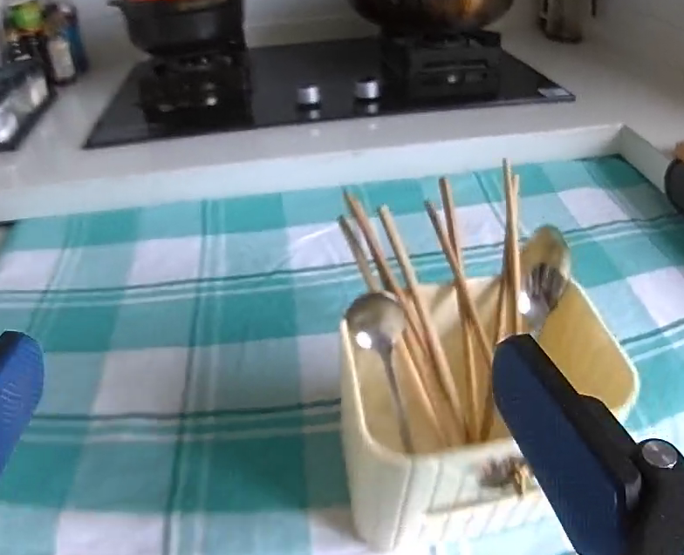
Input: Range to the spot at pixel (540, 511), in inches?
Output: Approximately 12.8 inches.
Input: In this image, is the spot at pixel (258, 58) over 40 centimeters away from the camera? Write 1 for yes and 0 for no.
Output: 1
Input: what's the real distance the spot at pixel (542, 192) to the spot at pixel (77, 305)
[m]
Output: approx 0.568 meters
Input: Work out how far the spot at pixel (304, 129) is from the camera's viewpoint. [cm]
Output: The depth is 70.6 centimeters.
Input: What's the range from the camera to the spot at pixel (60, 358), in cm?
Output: It's 45.7 centimeters away.
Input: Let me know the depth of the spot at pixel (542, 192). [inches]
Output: It's 25.9 inches away.
